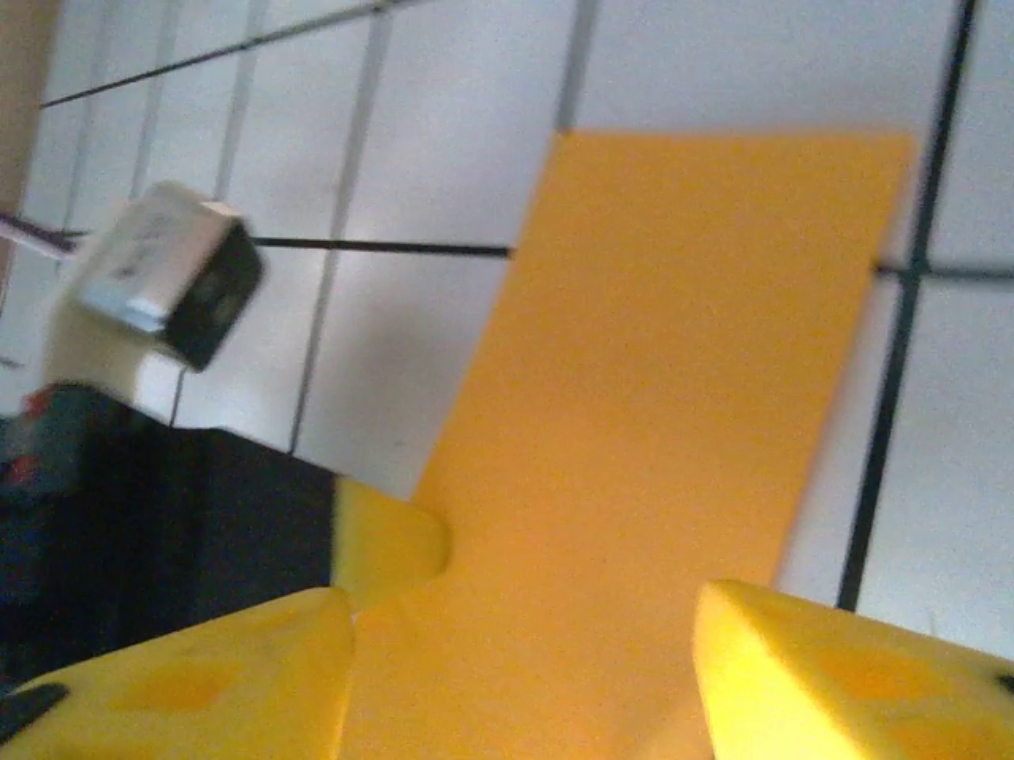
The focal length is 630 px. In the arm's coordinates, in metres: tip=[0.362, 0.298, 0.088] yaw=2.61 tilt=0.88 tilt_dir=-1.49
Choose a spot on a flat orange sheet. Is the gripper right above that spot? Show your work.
Flat orange sheet: at (666, 428)
Where the gripper would land: (695, 579)
Gap right in the image ≈ -0.004 m
Gap up in the image ≈ 0.037 m
Image right, in the arm's axes = (cos(yaw), sin(yaw)) = (cos(2.61), sin(2.61)) = (-0.862, 0.507)
Image up, in the arm's axes = (-sin(yaw), cos(yaw)) = (-0.507, -0.862)
Move = gap right × image right + gap up × image up = -0.004 × (-0.862, 0.507) + 0.037 × (-0.507, -0.862) = (-0.015, -0.034) m
New position = tip + move = (0.362, 0.298) + (-0.015, -0.034) = (0.347, 0.264) m
Distance to move = √((-0.015)² + (-0.034)²) = 0.037 m
Lined up (within 0.02 m)? 0.037 ≥ 0.02, so no
